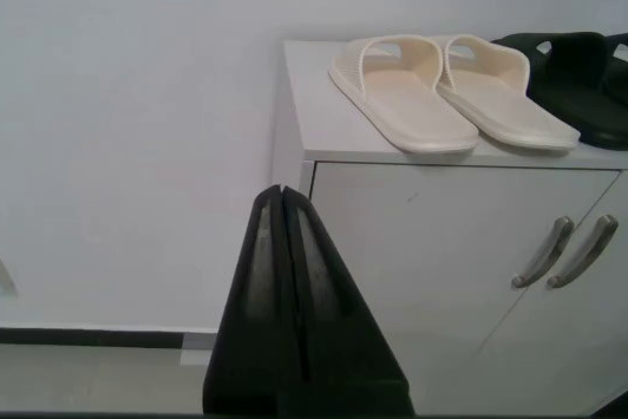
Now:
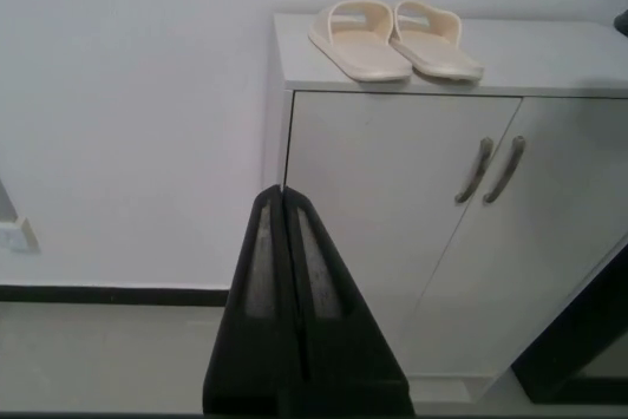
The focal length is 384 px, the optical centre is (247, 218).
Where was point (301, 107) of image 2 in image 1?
[324, 182]
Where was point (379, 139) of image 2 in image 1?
[424, 219]
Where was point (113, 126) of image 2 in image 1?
[94, 164]
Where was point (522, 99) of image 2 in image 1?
[620, 173]
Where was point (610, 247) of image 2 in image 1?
out of view
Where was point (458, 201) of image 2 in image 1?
[517, 285]
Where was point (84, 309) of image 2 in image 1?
[67, 354]
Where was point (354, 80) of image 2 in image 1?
[399, 150]
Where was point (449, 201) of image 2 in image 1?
[504, 283]
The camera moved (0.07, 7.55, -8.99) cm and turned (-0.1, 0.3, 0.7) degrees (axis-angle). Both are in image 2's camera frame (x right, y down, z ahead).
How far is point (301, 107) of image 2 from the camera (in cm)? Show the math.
Match in image 1: (324, 182)
Lens distortion: small
Corrected for the turn = (324, 182) rotated by (0.1, -0.3, -0.7) degrees = (321, 180)
Disparity in y = 180 − 107 = 73 px
Pixels from centre = 180 − 218 = -38 px
Depth = (focal length × move down − pixels from centre × move ahead) / disparity = (384 × 7.55 − (-38) × (-8.99)) / 73 = (2899.2 − 341.62) / 73 = 2557.58 / 73 = 35.0 cm
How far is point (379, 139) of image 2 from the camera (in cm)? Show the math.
Match in image 1: (424, 219)
Lens distortion: small
Corrected for the turn = (424, 219) rotated by (0.1, -0.3, -0.7) degrees = (422, 216)
Disparity in y = 216 − 139 = 77 px
Pixels from centre = 216 − 218 = -2 px
Depth = (focal length × move down − pixels from centre × move ahead) / disparity = (384 × 7.55 − (-2) × (-8.99)) / 77 = (2899.2 − 17.98) / 77 = 2881.22 / 77 = 37.4 cm
